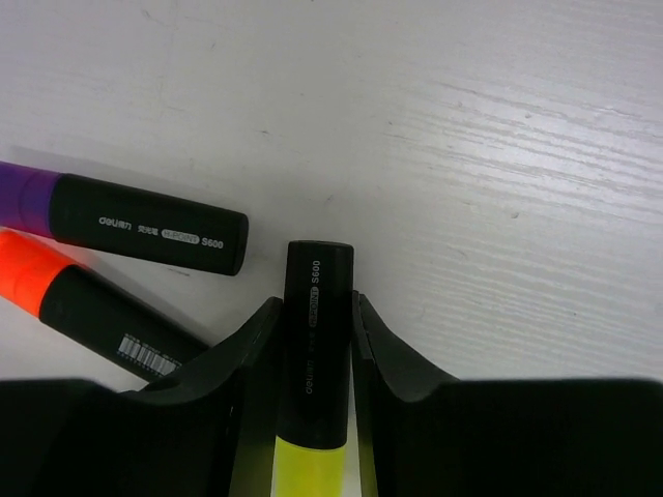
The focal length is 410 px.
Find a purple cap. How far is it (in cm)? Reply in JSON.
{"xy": [26, 186], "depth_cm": 15.2}
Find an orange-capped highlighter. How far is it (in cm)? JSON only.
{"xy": [60, 292], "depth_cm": 15.5}
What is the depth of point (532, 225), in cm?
14.0
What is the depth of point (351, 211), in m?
0.15
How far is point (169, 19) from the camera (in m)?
0.15
